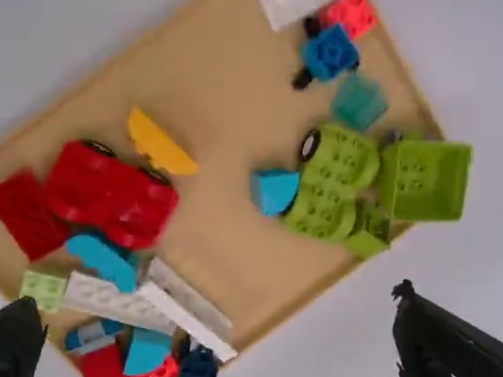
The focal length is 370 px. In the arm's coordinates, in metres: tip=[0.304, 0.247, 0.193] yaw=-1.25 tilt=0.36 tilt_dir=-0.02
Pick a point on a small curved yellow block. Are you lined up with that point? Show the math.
Small curved yellow block: pixel (159, 142)
Where the gripper would land: (186, 192)
Error right in the picture ≈ -0.020 m
Error up in the picture ≈ 0.042 m
Picture right, in the arm's axes = (cos(yaw), sin(yaw)) = (cos(-1.25), sin(-1.25)) = (0.315, -0.949)
Picture up, in the arm's axes = (-sin(yaw), cos(yaw)) = (0.949, 0.315)
Move = error right × picture right + error up × picture up = -0.020 × (0.315, -0.949) + 0.042 × (0.949, 0.315) = (0.034, 0.032) m
Target = tip + move = (0.304, 0.247) + (0.034, 0.032) = (0.338, 0.279) m
Distance to move = √(0.034² + 0.032²) = 0.047 m
Lined up (within 0.02 m)? 0.047 ≥ 0.02, so no
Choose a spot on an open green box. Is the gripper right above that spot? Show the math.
Open green box: pixel (424, 180)
Where the gripper would land: (186, 192)
Error right in the picture ≈ 0.197 m
Error up in the picture ≈ 0.010 m
Picture right, in the arm's axes = (cos(yaw), sin(yaw)) = (cos(-1.25), sin(-1.25)) = (0.315, -0.949)
Picture up, in the arm's axes = (-sin(yaw), cos(yaw)) = (0.949, 0.315)
Move = error right × picture right + error up × picture up = 0.197 × (0.315, -0.949) + 0.010 × (0.949, 0.315) = (0.072, -0.184) m
Target = tip + move = (0.304, 0.247) + (0.072, -0.184) = (0.376, 0.063) m
Distance to move = √(0.072² + (-0.184)²) = 0.198 m
Lined up (within 0.02 m)? 0.198 ≥ 0.02, so no
